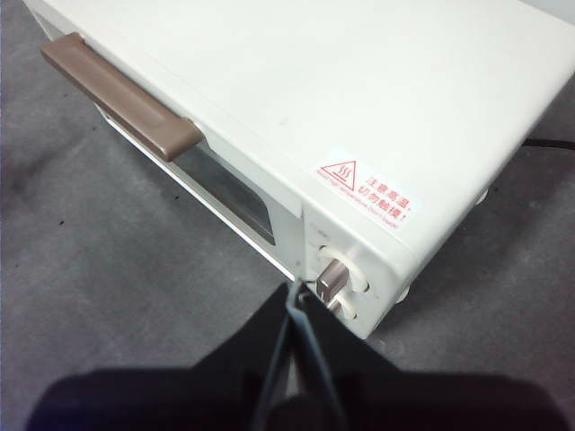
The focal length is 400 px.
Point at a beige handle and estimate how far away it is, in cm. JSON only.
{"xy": [166, 134], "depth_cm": 23.4}
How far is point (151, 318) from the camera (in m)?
0.378
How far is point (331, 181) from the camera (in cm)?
20.8
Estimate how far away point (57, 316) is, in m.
0.381
